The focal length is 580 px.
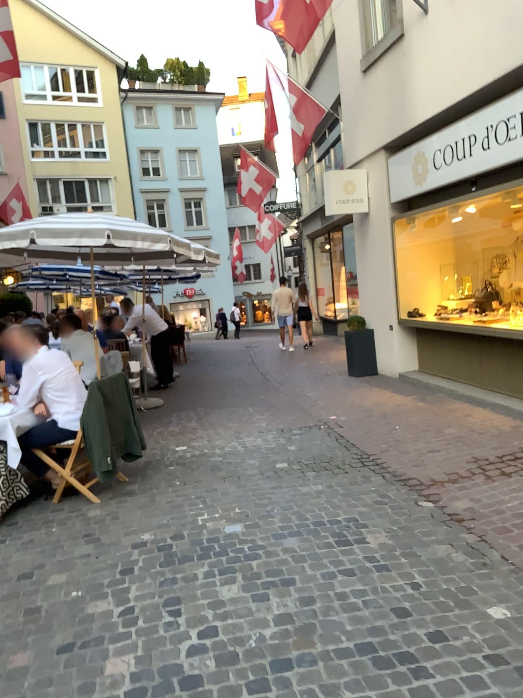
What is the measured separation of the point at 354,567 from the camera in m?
2.95

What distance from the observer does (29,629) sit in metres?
2.62

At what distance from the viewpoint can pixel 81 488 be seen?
4.12m

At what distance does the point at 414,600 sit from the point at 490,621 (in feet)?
1.07

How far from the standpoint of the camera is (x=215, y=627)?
8.20ft

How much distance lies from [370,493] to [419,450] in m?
0.98

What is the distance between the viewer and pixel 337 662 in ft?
7.29

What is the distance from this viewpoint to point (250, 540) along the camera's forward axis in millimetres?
3324

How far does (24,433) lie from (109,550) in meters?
1.30

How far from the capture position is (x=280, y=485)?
4.25 m

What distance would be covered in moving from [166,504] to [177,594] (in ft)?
4.14

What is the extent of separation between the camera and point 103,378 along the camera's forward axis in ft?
14.4

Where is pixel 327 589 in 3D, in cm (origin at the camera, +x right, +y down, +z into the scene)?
(32, 117, 275)

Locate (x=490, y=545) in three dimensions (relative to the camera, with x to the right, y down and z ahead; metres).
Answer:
(1.25, 1.11, 3.17)

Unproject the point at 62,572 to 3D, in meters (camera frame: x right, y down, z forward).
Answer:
(-1.07, 1.25, 3.16)

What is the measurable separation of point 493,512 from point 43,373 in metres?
3.23

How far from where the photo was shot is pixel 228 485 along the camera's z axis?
431cm
